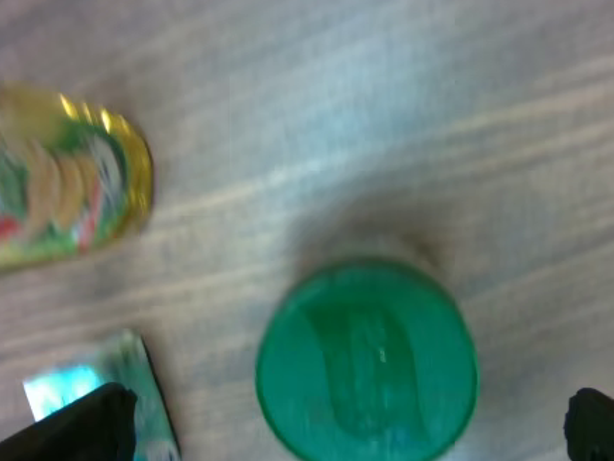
[INFO] the snack packet at (x=34, y=164) lateral offset: 4 inches left
[INFO] the snack packet at (x=34, y=164) range from camera: 5 inches
